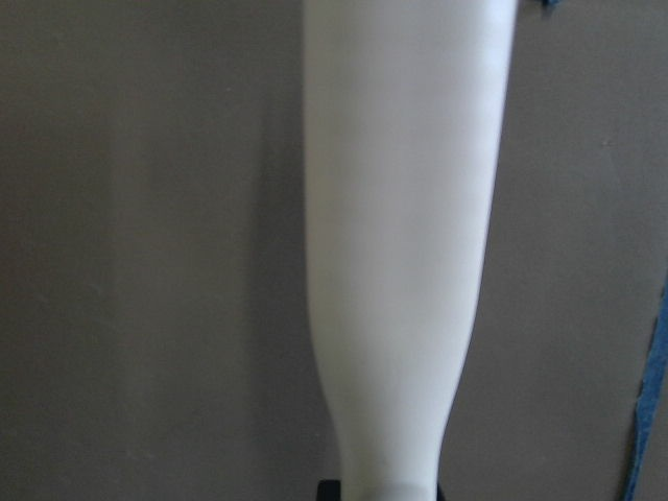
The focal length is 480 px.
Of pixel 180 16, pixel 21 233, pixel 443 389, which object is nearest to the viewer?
pixel 443 389

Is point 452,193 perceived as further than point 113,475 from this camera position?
No

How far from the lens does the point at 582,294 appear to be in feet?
0.78

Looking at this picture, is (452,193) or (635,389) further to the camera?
(635,389)

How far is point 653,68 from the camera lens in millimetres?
221

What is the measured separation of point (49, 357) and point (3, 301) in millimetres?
39

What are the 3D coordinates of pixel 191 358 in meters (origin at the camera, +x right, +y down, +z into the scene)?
(-0.077, 0.058, 0.257)

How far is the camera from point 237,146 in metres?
0.24

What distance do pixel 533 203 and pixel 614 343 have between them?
82mm

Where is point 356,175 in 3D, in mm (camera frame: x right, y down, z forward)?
(6, -19, 127)

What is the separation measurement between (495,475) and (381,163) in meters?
0.21

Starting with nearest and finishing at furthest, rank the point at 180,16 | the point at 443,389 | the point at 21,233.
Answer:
the point at 443,389 → the point at 180,16 → the point at 21,233

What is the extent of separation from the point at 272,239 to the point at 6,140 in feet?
0.48

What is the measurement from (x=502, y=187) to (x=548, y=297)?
60mm

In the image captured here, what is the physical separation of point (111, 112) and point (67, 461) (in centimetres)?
19.5

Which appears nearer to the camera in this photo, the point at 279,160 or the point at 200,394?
the point at 279,160

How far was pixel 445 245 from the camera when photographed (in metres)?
0.13

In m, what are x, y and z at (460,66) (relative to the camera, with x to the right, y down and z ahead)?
(0.033, -0.049, 0.129)

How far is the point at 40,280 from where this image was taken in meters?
0.26

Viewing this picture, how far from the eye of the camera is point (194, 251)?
0.25 metres

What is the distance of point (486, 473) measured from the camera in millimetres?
256

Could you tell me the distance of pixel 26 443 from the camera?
27.1cm

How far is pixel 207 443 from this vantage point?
26.4cm
